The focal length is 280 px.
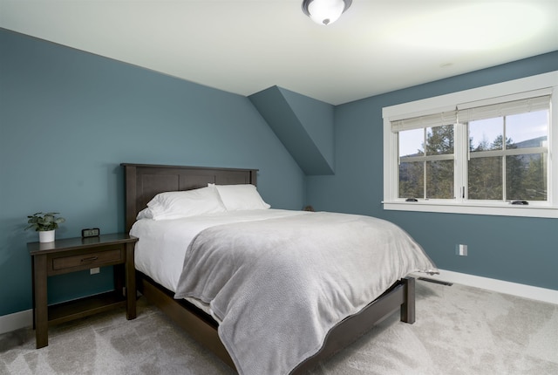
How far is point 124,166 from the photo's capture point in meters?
2.74

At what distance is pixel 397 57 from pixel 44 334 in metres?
3.67

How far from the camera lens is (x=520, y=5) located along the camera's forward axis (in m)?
1.95

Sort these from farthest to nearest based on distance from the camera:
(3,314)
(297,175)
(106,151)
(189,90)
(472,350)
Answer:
(297,175) → (189,90) → (106,151) → (3,314) → (472,350)

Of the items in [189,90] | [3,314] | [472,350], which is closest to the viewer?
[472,350]

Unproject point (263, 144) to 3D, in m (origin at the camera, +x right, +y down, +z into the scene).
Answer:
(-0.23, -0.64, 4.18)

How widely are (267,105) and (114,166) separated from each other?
2079mm

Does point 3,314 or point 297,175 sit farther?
point 297,175

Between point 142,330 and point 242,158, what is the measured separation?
7.78 feet

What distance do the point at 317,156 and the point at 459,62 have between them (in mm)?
2064

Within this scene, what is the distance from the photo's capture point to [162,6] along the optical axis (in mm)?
1932

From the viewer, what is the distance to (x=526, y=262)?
109 inches

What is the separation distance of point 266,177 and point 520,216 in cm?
299

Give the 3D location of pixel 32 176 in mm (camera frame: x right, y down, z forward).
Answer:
(-2027, -90, 2307)

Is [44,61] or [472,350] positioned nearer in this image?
[472,350]

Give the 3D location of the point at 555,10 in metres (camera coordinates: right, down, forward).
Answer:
(1.96, -1.26, 1.99)

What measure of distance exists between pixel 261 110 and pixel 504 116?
2882 mm

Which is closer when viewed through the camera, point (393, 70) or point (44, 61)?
point (44, 61)

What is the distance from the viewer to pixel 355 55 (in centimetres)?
267

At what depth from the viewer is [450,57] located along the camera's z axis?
272 cm

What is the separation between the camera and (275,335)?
4.15ft

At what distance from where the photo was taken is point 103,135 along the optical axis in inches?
106

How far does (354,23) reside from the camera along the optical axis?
2.15 metres
